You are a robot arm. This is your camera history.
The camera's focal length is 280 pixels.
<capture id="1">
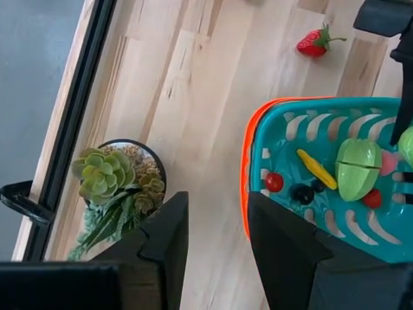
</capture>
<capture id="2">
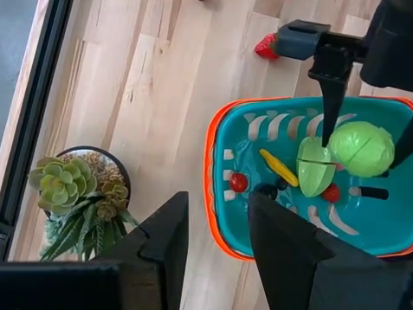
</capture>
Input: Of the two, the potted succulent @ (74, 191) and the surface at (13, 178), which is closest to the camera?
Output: potted succulent @ (74, 191)
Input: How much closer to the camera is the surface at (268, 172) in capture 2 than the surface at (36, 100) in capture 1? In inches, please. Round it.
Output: 34
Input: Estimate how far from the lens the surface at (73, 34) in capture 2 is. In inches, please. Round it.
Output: 14
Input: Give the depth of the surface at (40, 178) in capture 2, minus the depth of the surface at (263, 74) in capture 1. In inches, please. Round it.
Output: -3
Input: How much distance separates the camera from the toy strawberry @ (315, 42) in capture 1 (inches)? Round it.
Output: 14
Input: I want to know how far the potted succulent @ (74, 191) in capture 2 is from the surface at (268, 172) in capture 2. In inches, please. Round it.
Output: 9
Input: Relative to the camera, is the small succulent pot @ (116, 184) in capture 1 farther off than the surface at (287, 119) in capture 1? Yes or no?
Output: No
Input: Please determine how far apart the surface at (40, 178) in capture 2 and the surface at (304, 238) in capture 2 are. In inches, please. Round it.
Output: 12
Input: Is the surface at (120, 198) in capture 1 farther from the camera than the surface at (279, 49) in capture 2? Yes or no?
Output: Yes
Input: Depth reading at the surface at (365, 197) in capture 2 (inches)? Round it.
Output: 15
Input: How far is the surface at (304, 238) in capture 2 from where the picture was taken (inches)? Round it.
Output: 3
